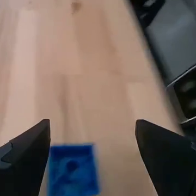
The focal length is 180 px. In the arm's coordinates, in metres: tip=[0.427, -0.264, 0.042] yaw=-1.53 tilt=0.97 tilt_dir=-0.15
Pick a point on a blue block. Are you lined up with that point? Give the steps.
Blue block: pixel (72, 169)
Going straight down, the gripper lands at: (77, 149)
Gap right in the image ≈ -0.004 m
Gap up in the image ≈ -0.014 m
Image right, in the arm's axes = (cos(yaw), sin(yaw)) = (cos(-1.53), sin(-1.53)) = (0.041, -0.999)
Image up, in the arm's axes = (-sin(yaw), cos(yaw)) = (0.999, 0.041)
Move = gap right × image right + gap up × image up = -0.004 × (0.041, -0.999) + (-0.014) × (0.999, 0.041) = (-0.014, 0.003) m
New position = tip + move = (0.427, -0.264) + (-0.014, 0.003) = (0.413, -0.261) m
Distance to move = √((-0.014)² + 0.003²) = 0.014 m
Lined up (within 0.02 m)? 0.014 < 0.02, so yes
